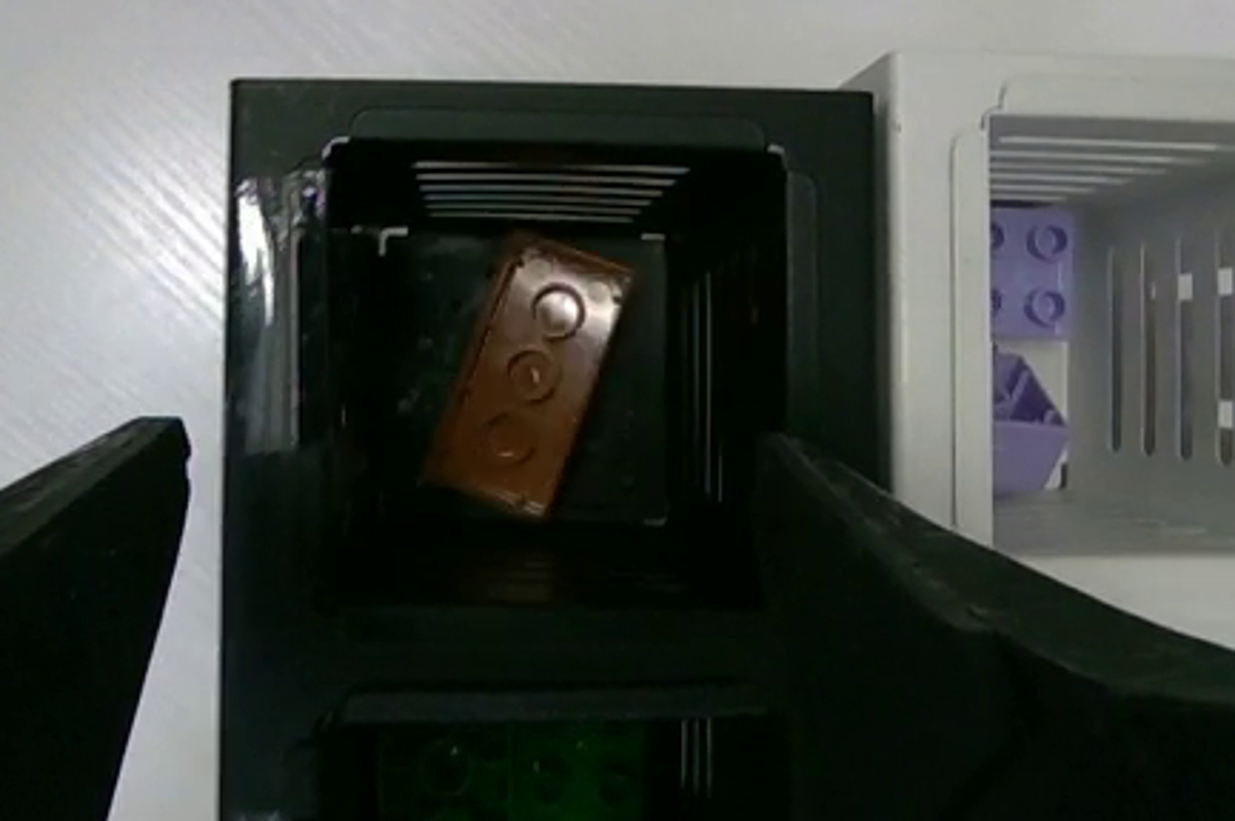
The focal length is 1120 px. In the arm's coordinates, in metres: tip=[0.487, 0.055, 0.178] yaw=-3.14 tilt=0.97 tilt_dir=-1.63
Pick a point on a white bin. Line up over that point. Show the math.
White bin: at (1233, 503)
Where the gripper would land: (441, 442)
Offset right in the image ≈ 0.164 m
Offset up in the image ≈ -0.011 m
Image right, in the arm's axes = (cos(yaw), sin(yaw)) = (cos(-3.14), sin(-3.14)) = (-1.000, -0.002)
Image up, in the arm's axes = (-sin(yaw), cos(yaw)) = (0.002, -1.000)
Move = offset right × image right + offset up × image up = 0.164 × (-1.000, -0.002) + (-0.011) × (0.002, -1.000) = (-0.164, 0.011) m
Goal = tip + move = (0.487, 0.055) + (-0.164, 0.011) = (0.323, 0.066) m
Distance to move = √((-0.164)² + 0.011²) = 0.164 m
Already lined up (within 0.02 m)? 0.164 ≥ 0.02, so no
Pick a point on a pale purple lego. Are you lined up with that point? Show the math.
Pale purple lego: at (1031, 240)
Where the gripper would land: (441, 442)
Offset right in the image ≈ 0.143 m
Offset up in the image ≈ 0.051 m
Image right, in the arm's axes = (cos(yaw), sin(yaw)) = (cos(-3.14), sin(-3.14)) = (-1.000, -0.002)
Image up, in the arm's axes = (-sin(yaw), cos(yaw)) = (0.002, -1.000)
Move = offset right × image right + offset up × image up = 0.143 × (-1.000, -0.002) + 0.051 × (0.002, -1.000) = (-0.143, -0.051) m
Goal = tip + move = (0.487, 0.055) + (-0.143, -0.051) = (0.344, 0.004) m
Distance to move = √((-0.143)² + (-0.051)²) = 0.152 m
Lined up (within 0.02 m)? 0.152 ≥ 0.02, so no
